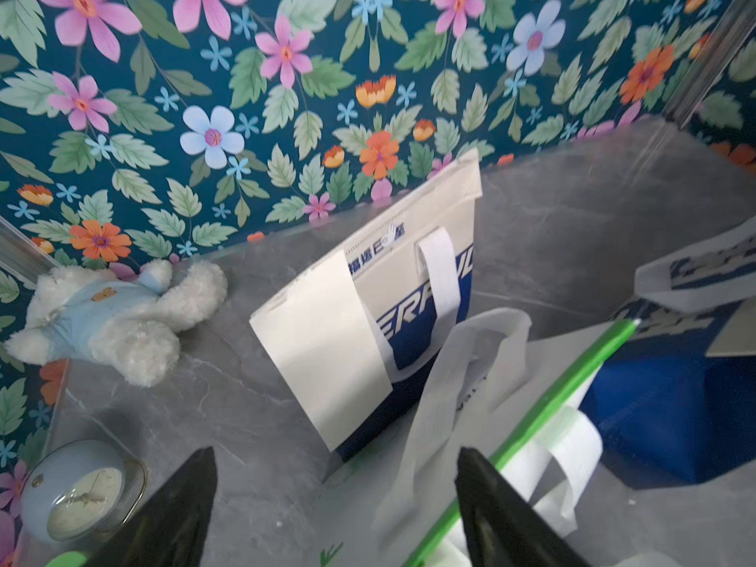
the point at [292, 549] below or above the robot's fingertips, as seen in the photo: Below
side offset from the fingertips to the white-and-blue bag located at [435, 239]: Right: 2.9 in
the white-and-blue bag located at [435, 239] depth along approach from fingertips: 6.8 in
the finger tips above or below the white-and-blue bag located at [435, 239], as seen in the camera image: Below
